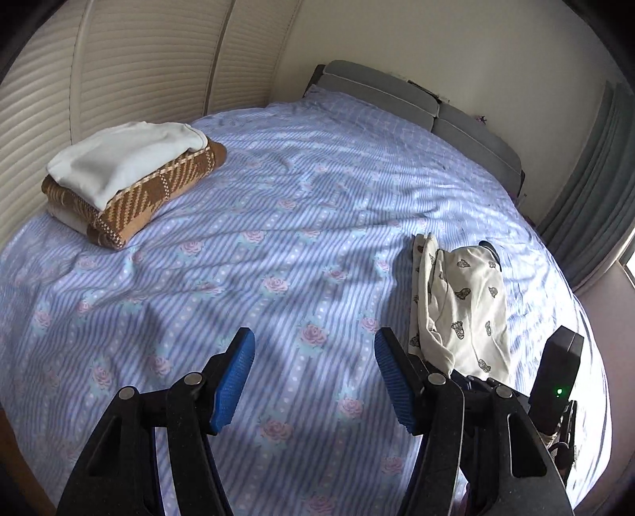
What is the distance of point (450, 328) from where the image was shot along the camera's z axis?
0.774 feet

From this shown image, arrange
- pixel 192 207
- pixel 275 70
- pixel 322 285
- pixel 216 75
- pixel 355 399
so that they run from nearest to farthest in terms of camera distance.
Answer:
pixel 355 399 → pixel 322 285 → pixel 192 207 → pixel 216 75 → pixel 275 70

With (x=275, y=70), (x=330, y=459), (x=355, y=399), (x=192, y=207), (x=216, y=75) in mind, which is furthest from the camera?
(x=275, y=70)

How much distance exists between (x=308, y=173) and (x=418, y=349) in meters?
0.338

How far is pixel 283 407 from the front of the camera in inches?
6.39

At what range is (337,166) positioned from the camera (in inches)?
18.43

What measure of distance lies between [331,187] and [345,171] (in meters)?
0.089

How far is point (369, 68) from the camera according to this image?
4.346ft

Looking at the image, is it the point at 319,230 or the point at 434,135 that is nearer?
the point at 319,230

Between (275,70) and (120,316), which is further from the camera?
(275,70)

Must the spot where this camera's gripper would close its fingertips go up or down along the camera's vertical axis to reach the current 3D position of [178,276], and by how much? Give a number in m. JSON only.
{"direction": "up", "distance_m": 0.028}

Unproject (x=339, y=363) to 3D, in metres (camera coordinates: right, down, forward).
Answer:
(0.021, 0.080, 0.199)

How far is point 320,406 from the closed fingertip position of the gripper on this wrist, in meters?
0.083

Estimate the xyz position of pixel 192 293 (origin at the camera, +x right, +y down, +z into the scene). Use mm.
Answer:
(-109, 21, 198)

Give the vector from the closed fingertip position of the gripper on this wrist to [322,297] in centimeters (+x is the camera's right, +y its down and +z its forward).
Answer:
(0.8, -0.8, 10.7)

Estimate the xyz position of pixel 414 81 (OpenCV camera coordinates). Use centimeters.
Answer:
(80.8, -151.9, 140.5)

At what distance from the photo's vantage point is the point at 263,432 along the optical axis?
0.145 m

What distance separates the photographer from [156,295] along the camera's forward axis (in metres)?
0.182

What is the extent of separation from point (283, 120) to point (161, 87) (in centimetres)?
75.1

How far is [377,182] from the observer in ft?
1.547

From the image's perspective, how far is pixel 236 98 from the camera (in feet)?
4.546

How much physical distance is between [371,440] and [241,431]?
0.104 m

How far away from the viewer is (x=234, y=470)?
0.392ft

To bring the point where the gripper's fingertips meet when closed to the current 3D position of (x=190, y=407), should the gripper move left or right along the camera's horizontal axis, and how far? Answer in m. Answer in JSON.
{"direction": "left", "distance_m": 0.037}

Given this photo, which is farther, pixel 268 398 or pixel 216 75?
pixel 216 75

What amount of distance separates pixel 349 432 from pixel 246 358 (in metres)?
0.122

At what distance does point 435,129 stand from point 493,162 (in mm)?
528
